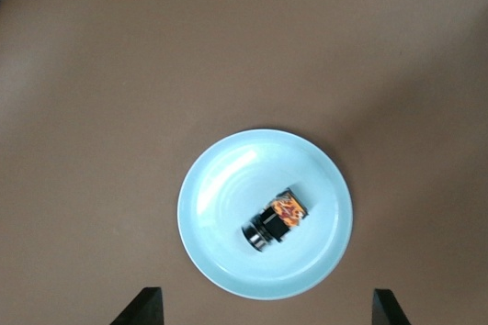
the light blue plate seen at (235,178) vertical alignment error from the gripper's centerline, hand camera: 3.8 cm up.
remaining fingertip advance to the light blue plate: 22.3 cm.
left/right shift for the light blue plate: 4.9 cm left.
